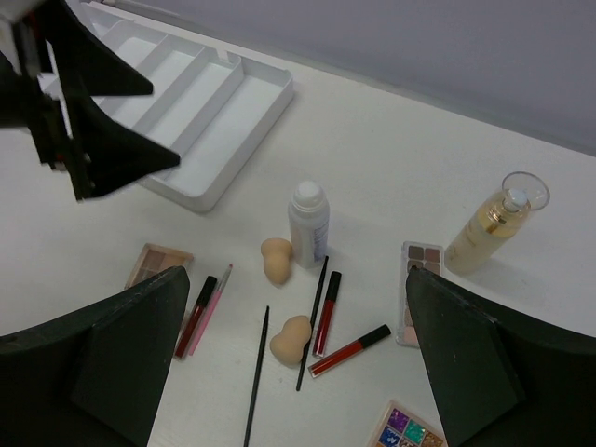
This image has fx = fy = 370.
Q1. Scanning the picture left to right like English text, which would you reach first, the black pencil near x=265, y=321 or the colourful palette near x=400, y=428?
A1. the black pencil

Q2. In the picture, if the black pencil near x=265, y=321 slid a little to the left, would the sideways gap between the black pencil near x=265, y=321 and the colourful palette near x=400, y=428 widen?
A2. yes

